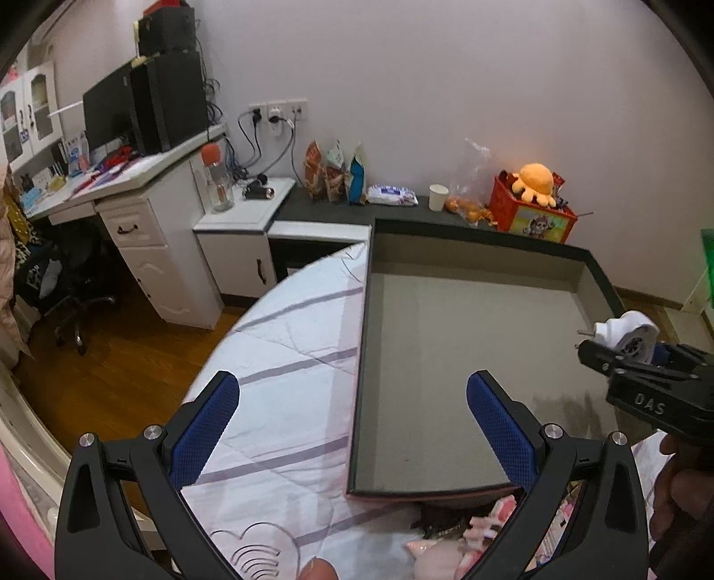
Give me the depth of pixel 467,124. about 32.5 in
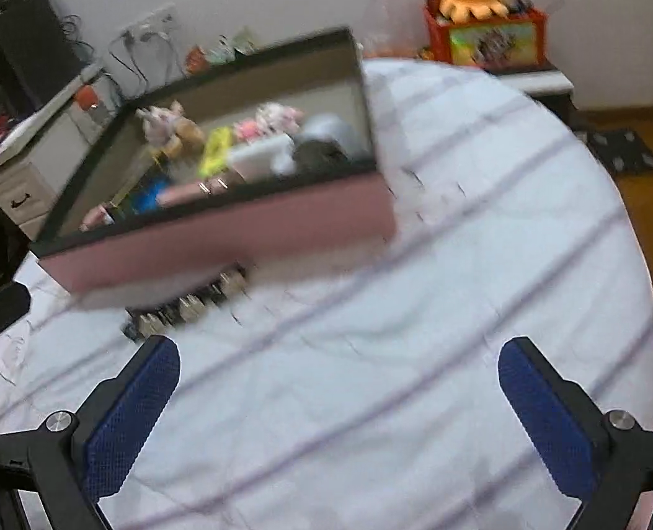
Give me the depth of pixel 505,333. about 6.6 in
